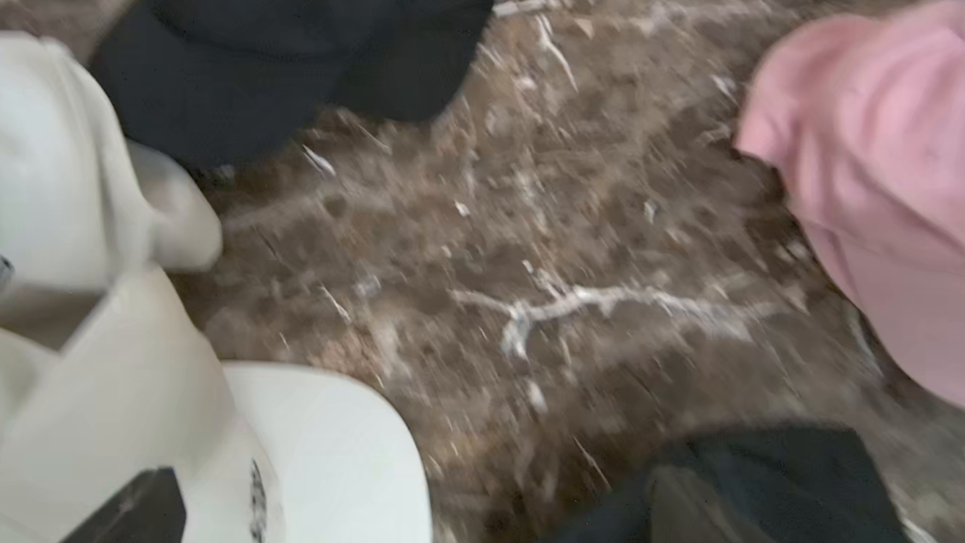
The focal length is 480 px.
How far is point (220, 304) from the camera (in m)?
0.294
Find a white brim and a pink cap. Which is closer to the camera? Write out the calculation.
White brim: at (334, 437), depth ~ 26.5 cm
Pink cap: at (925, 121), depth ~ 29.7 cm
Comparison: 26.5 < 29.7
Answer: white brim
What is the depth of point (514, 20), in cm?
39.8
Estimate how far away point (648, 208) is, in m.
0.345
